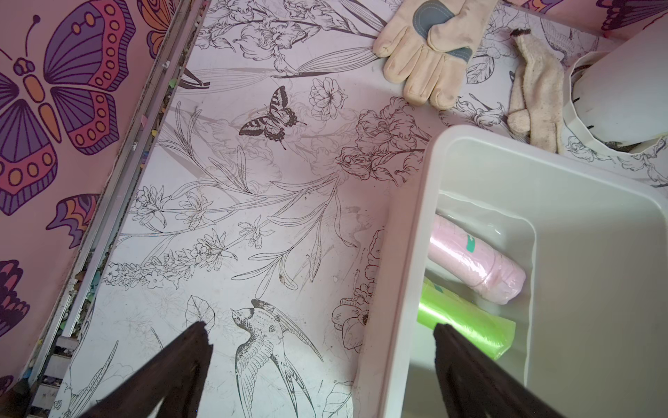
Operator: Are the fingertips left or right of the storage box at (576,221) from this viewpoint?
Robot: left
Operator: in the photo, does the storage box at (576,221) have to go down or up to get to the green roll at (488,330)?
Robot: down
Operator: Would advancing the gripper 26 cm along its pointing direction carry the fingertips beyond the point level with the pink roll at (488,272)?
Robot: yes
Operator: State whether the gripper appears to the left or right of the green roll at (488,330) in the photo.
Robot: left
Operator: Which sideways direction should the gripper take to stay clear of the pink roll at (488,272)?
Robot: left
